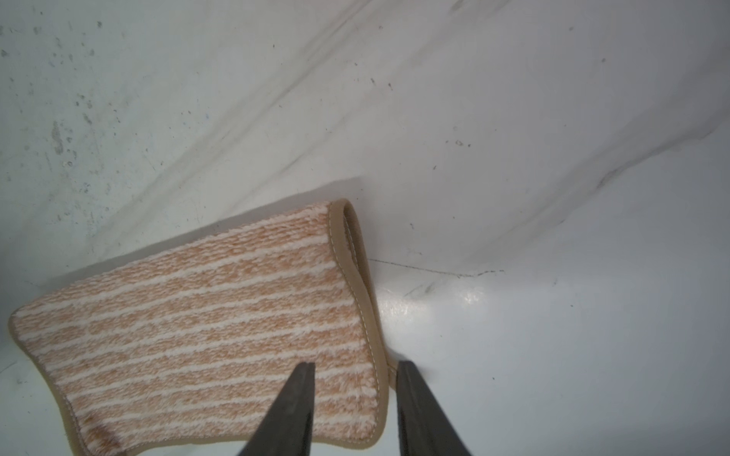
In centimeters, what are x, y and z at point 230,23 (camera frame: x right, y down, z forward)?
(-7.7, -10.8, 14.4)

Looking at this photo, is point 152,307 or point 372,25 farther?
point 152,307

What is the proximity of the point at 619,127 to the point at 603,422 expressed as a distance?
147mm

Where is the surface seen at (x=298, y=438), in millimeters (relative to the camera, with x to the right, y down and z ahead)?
(-18, 54, 71)

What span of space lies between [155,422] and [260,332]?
11.4 centimetres

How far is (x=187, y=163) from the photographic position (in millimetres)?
158

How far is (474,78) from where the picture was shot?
13.3 cm

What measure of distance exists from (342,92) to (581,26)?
117 millimetres

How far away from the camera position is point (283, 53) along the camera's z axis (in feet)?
0.467

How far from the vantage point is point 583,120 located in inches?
5.09

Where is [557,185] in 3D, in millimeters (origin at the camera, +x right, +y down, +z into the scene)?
(98, -20, 135)

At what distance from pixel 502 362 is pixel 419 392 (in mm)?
100

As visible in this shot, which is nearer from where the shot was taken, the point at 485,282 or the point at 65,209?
the point at 485,282

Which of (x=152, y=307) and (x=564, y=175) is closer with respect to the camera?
(x=564, y=175)

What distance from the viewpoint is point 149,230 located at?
16.8 centimetres

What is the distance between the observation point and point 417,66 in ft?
0.443

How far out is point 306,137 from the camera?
0.482 ft

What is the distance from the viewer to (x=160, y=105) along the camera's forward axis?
0.510 ft

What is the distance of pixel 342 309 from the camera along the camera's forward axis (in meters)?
0.146

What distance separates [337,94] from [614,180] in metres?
0.146

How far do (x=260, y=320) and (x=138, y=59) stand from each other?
6.55 inches
